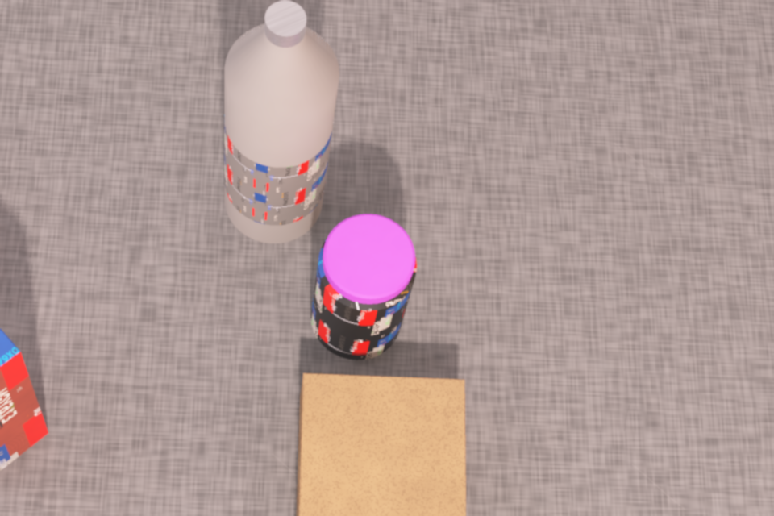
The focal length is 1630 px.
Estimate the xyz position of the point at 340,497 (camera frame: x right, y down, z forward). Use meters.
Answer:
(-0.037, 0.191, 1.298)

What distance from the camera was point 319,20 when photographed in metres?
1.539

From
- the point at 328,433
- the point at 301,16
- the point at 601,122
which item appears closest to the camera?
the point at 301,16

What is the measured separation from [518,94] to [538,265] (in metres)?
0.173

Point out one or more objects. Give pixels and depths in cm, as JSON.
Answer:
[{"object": "jar", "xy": [363, 286], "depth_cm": 128.2}]

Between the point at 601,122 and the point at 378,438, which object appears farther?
the point at 601,122

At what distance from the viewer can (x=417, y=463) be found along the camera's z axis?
131.4 centimetres

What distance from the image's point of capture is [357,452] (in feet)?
4.309

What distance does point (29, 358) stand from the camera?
1.386m

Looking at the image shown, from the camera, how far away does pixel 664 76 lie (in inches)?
61.04

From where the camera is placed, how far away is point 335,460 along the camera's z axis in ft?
4.295

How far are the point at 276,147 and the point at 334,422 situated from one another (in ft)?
0.754

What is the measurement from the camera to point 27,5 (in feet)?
4.975

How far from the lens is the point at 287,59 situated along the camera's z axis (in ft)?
3.930

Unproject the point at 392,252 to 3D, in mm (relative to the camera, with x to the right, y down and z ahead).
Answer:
(4, -4, 1295)

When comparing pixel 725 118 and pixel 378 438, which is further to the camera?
pixel 725 118

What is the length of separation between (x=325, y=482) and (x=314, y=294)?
0.524ft

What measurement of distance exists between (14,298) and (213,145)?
22.5cm
